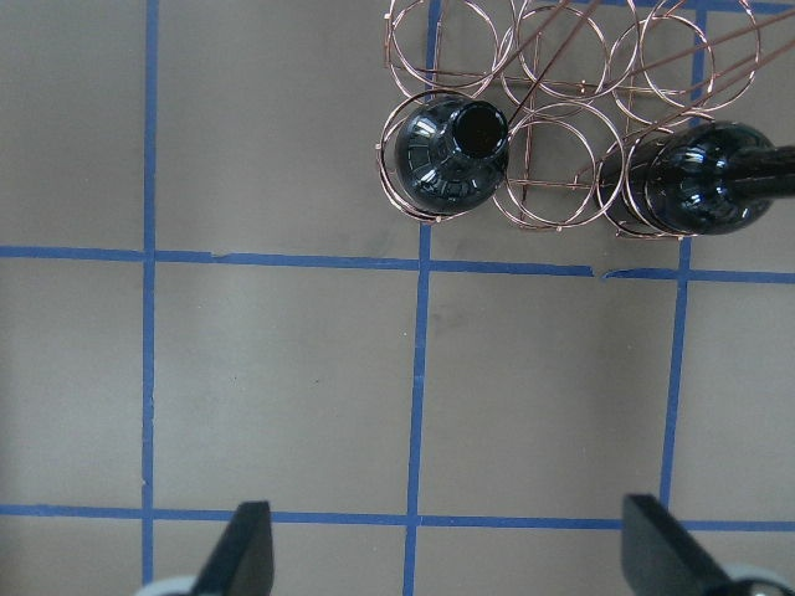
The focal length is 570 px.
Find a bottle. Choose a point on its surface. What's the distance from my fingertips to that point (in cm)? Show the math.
Where the fingertips would meet: pixel (443, 510), depth: about 16.0 cm
Bottle: pixel (451, 145), depth: about 26.5 cm
Ahead = object depth - fingertip depth = 26.5 - 16.0 = 10.5 cm
Right of the fingertips: about 1.1 cm
Down from the fingertips: about -12.8 cm
Distance = sqrt(ahead^2 + right^2 + down^2) = sqrt(10.5^2 + 1.1^2 + (-12.8)^2) = 16.6 cm
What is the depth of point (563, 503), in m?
0.541
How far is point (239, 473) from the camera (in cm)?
52.9
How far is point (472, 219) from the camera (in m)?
0.514
